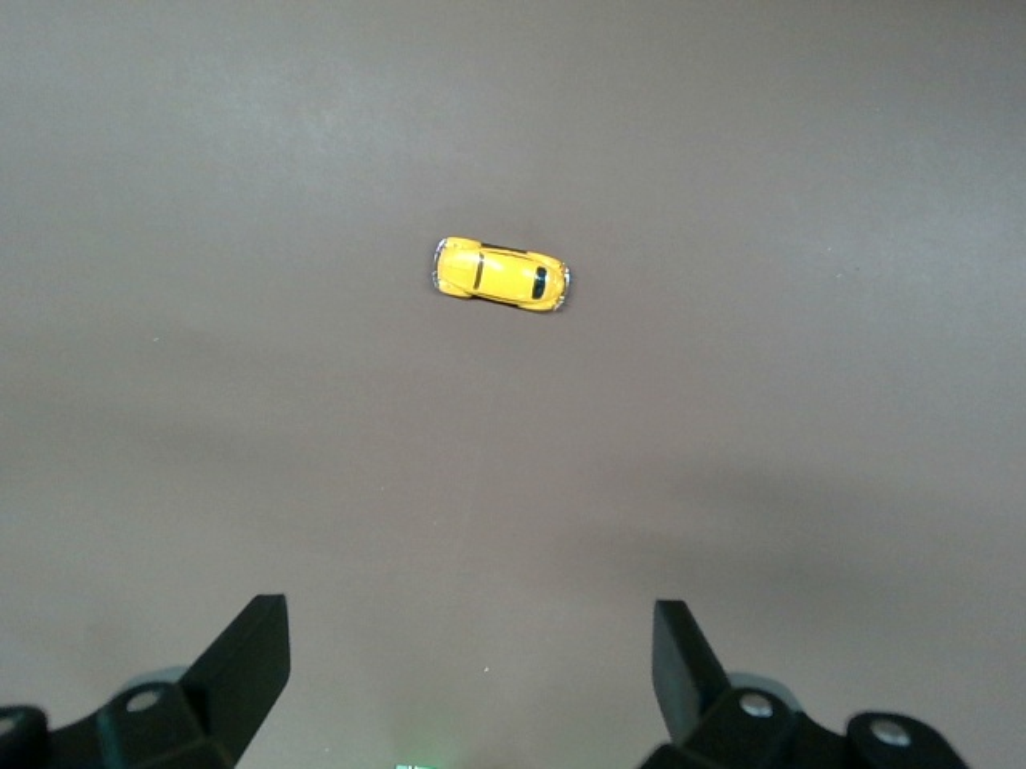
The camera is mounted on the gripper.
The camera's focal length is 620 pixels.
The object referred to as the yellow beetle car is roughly 11 cm long.
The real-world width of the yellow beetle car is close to 4 cm.
